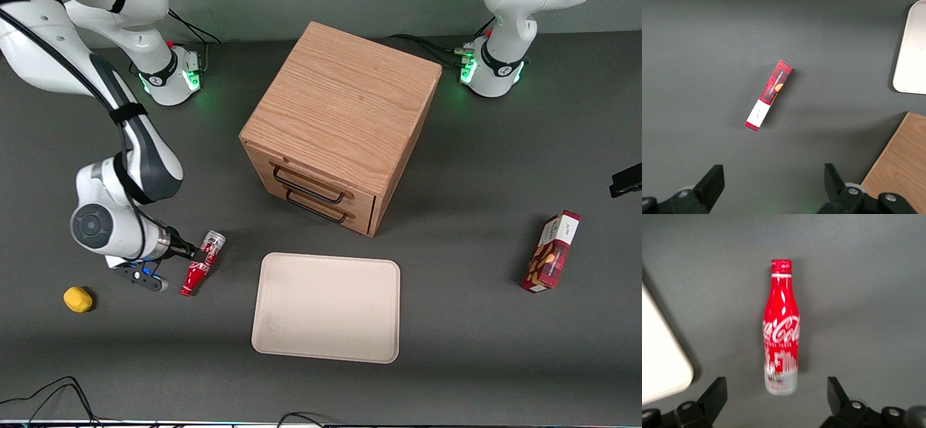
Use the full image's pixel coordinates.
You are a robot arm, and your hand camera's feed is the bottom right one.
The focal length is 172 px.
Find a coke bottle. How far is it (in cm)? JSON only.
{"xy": [781, 327], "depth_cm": 21.1}
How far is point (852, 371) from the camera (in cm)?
29.4
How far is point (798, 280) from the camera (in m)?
0.249
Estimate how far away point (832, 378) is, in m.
0.134
